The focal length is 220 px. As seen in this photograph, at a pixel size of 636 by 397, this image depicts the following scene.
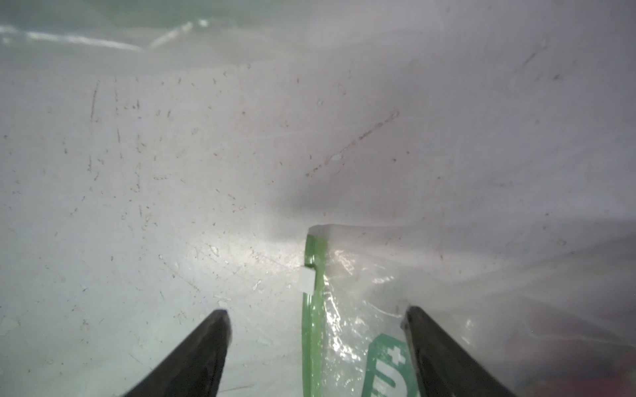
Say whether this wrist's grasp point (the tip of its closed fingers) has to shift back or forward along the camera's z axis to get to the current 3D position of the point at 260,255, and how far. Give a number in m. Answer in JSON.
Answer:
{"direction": "forward", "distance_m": 0.040}

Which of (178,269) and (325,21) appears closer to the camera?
(325,21)

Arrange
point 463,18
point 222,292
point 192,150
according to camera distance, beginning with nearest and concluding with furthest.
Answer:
point 463,18, point 192,150, point 222,292

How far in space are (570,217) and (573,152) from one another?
0.104ft

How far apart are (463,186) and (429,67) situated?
5.8 cm

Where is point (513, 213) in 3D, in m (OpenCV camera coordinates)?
(0.105, 0.009, 0.117)

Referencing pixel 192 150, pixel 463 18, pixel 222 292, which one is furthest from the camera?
pixel 222 292

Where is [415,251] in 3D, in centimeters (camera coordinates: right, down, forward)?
(5.8, 3.0, 12.6)

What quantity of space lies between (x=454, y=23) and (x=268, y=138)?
0.10 metres

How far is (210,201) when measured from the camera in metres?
0.13

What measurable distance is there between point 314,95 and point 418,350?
4.43 inches

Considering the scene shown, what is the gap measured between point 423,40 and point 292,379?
0.673 feet

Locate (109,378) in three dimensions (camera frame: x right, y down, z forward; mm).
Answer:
(-157, 132, 171)

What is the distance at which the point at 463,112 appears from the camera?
0.352 feet

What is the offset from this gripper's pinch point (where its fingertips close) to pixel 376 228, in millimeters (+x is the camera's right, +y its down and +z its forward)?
(34, -33, 30)

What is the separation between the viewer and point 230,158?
122 mm

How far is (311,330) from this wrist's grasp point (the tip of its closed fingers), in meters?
0.06

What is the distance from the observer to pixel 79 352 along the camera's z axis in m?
0.17

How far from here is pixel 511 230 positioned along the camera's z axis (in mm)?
119

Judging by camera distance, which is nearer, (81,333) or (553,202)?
(553,202)

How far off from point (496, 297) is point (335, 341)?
0.10 metres

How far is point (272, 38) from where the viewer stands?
0.11 metres

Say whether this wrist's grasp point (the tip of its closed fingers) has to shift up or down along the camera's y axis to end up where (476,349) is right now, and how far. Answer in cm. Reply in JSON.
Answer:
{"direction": "down", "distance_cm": 3.9}

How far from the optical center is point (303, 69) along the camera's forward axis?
0.11 meters

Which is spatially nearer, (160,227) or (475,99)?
(475,99)

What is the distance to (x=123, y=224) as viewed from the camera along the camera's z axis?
5.41 inches

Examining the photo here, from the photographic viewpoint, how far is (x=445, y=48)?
10.2 cm
